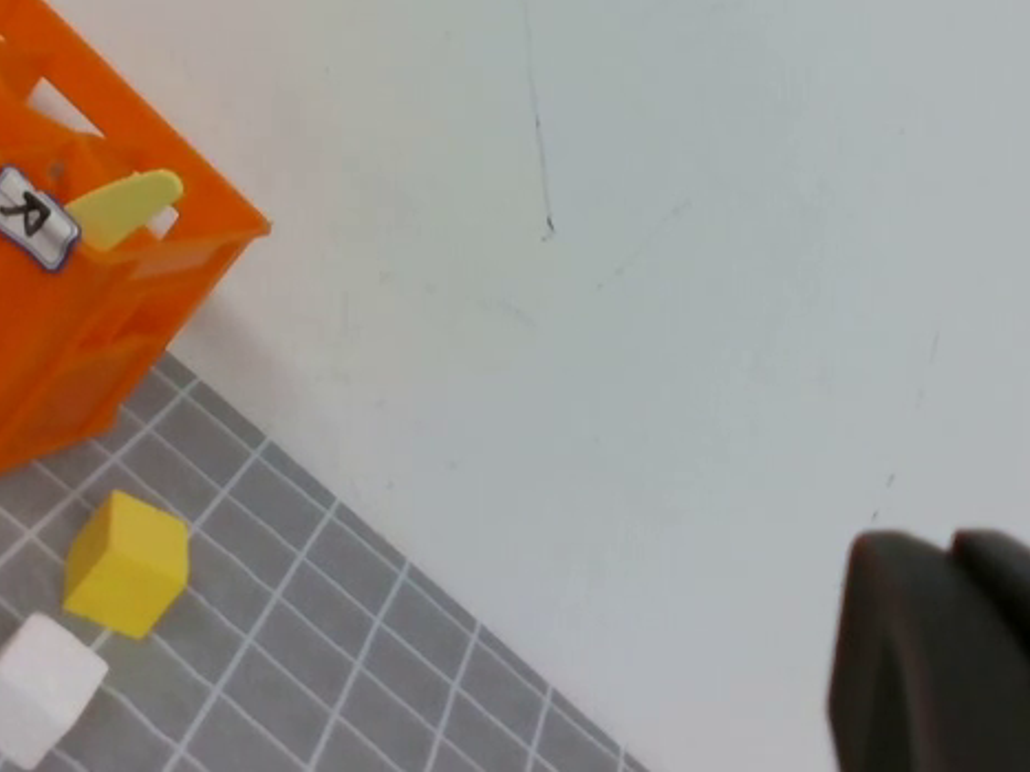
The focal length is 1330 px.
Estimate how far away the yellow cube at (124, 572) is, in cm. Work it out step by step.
Physical size ≈ 4.7 cm
Endpoints: (103, 622), (154, 507)
Size in pixels = √((154 - 103)² + (622 - 507)²) = 126 px
Depth = focal length × physical size / size in pixels = 1330 × 4.7 / 126 = 49.6 cm
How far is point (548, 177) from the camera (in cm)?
65.9
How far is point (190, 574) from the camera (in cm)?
58.5
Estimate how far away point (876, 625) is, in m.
0.106
